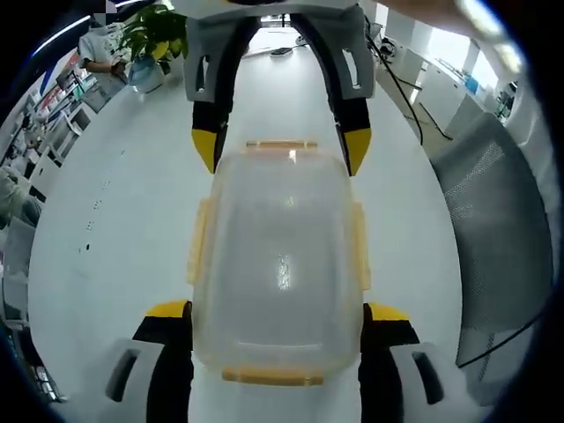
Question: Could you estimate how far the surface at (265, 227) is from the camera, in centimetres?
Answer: 14.4 centimetres.

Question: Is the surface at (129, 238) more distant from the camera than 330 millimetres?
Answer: Nope.

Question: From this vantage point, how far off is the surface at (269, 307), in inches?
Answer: 4.7 inches.

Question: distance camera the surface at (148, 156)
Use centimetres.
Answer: 25.9 centimetres.

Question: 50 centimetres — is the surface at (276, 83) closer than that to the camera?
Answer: Yep.

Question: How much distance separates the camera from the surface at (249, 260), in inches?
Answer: 5.3 inches.

